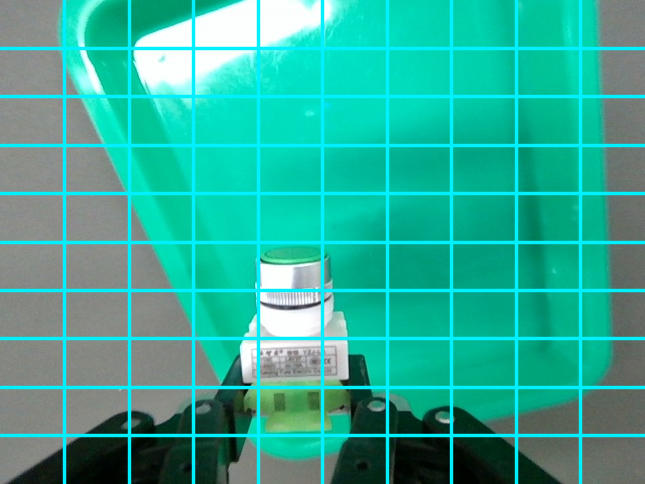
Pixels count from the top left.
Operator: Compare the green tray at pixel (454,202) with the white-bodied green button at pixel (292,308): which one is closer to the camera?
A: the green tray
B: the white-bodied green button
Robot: B: the white-bodied green button
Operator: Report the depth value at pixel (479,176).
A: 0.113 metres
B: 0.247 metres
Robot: B: 0.247 metres
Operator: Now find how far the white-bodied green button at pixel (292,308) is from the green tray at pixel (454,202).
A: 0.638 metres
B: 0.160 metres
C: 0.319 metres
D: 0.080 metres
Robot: B: 0.160 metres
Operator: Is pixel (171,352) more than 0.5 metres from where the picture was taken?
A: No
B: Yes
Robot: A: No
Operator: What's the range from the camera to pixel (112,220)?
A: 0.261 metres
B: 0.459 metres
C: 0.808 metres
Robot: A: 0.261 metres
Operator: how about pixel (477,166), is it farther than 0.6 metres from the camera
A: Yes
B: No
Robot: B: No
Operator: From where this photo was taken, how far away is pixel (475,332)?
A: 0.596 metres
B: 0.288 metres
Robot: B: 0.288 metres
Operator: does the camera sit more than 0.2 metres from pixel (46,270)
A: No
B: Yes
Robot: B: Yes
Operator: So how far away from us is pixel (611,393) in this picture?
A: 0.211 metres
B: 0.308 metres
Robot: B: 0.308 metres
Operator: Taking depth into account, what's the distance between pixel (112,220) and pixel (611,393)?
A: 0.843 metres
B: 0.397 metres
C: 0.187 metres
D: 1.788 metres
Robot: B: 0.397 metres
